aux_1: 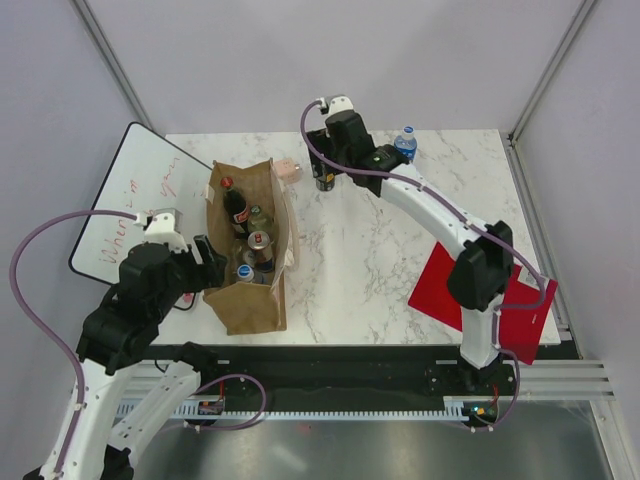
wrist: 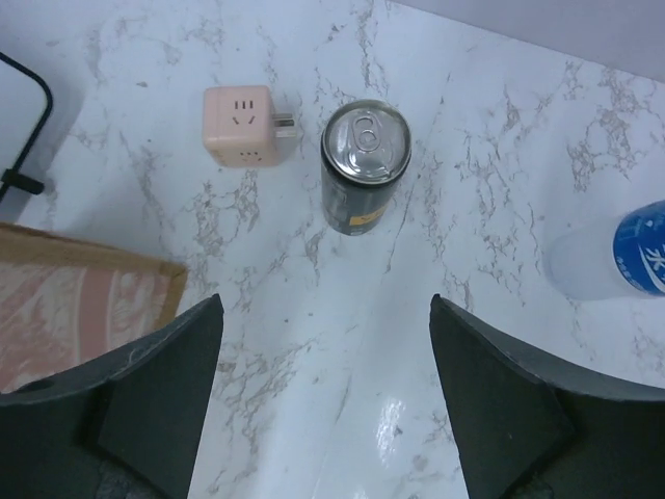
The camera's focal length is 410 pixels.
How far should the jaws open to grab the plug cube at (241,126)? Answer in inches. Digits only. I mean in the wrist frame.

3.2

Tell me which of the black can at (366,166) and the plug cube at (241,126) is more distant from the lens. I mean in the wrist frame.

plug cube

